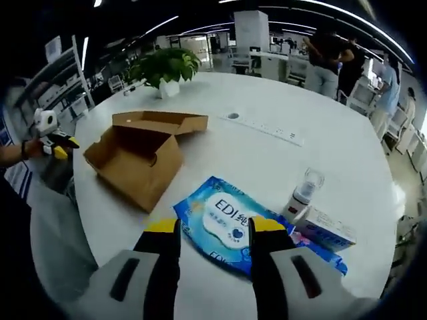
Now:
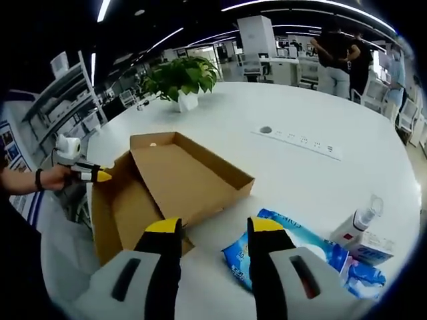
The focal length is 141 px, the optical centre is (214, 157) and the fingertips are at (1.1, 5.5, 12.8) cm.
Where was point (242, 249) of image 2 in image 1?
[190, 207]
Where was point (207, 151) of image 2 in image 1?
[173, 125]
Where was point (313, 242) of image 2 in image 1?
[254, 209]
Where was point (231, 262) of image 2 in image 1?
[180, 217]
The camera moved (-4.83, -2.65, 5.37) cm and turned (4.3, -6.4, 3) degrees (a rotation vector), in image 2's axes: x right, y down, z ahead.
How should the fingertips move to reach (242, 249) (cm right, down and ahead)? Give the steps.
Match in image 1: (190, 207)
Lens distortion: too large to triangulate
Depth by eye ≈ 15.8 cm
Right of the camera ≈ 3.8 cm
Down from the camera ≈ 12.4 cm
Offset = (right, down, depth) − fingertips = (3.8, 12.4, 15.8) − (1.1, 5.5, 12.8) = (2.7, 6.9, 3.0) cm
Between the fingers? no
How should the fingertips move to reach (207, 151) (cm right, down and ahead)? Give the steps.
Match in image 1: (173, 125)
Lens distortion: too large to triangulate
Depth by eye ≈ 31.8 cm
Right of the camera ≈ -1.4 cm
Down from the camera ≈ -1.4 cm
Offset = (right, down, depth) − fingertips = (-1.4, -1.4, 31.8) − (1.1, 5.5, 12.8) = (-2.5, -6.9, 19.0) cm
Between the fingers? no
